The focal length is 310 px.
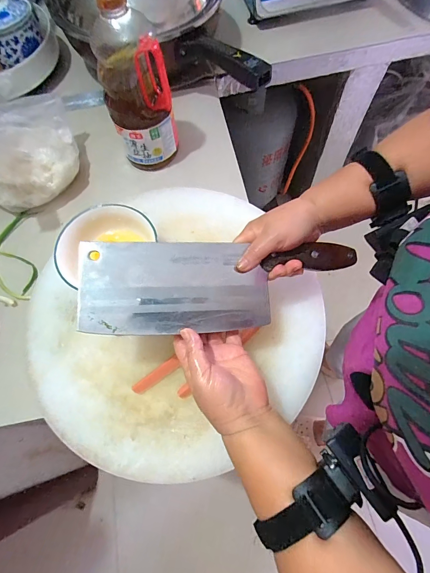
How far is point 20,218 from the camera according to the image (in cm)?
53.4

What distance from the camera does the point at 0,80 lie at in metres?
0.566

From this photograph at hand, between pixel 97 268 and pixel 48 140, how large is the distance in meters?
0.333

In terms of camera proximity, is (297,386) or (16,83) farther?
(16,83)

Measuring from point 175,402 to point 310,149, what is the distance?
1.006 m

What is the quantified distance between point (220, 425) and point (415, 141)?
0.336m

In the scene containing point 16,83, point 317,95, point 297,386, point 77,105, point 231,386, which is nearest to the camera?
point 231,386

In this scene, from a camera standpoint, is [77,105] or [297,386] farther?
[77,105]

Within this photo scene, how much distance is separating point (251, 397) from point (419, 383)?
142mm

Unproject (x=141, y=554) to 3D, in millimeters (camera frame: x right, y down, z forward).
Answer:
(-237, 859, 1016)

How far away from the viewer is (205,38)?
53.2 centimetres

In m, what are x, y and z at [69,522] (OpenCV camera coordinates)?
(-0.460, 0.743, 0.995)

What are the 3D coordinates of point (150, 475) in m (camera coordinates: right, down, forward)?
(-0.075, 0.220, 0.368)

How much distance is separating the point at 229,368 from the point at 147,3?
2.128 feet

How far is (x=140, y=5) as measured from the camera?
54.0 centimetres

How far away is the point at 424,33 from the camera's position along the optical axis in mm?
667

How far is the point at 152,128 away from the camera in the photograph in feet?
1.593

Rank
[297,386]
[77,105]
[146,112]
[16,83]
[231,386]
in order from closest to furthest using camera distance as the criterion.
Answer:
[231,386], [297,386], [146,112], [16,83], [77,105]

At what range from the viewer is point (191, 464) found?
36.5 centimetres

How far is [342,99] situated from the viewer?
892mm

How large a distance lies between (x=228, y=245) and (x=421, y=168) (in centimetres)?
21.0

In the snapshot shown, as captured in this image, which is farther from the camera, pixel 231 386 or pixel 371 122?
pixel 371 122

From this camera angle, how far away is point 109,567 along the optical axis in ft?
3.244
